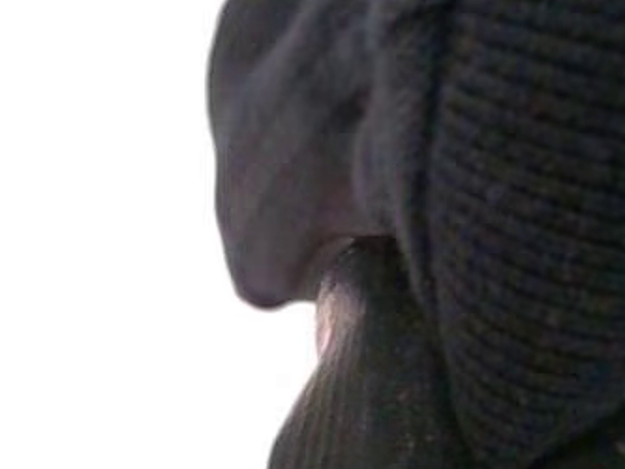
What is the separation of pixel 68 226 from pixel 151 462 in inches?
9.98

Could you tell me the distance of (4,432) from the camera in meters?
0.759

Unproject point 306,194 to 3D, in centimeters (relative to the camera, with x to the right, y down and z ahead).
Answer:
(-0.1, -0.6, 11.0)

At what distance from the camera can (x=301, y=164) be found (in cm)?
10.6

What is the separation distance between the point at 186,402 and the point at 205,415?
0.073 ft

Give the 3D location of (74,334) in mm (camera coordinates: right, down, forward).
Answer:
(-230, 98, 773)

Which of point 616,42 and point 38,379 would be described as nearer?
point 616,42

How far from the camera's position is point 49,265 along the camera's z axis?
79.8 centimetres

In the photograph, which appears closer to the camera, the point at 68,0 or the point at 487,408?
the point at 487,408

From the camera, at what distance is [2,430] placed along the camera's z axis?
760 mm

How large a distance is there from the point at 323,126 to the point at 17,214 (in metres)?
0.781

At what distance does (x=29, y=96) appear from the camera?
857 mm

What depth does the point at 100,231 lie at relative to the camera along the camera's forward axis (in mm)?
799

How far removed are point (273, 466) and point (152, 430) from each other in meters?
0.714

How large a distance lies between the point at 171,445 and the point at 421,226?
27.96 inches

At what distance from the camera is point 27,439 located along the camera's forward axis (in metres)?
0.754

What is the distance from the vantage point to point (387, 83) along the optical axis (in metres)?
0.061

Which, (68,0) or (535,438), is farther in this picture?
(68,0)

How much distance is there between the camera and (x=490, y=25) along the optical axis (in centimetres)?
5.4

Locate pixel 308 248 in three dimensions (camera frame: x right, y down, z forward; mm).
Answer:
(0, 2, 117)

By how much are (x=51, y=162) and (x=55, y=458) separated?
0.300 meters
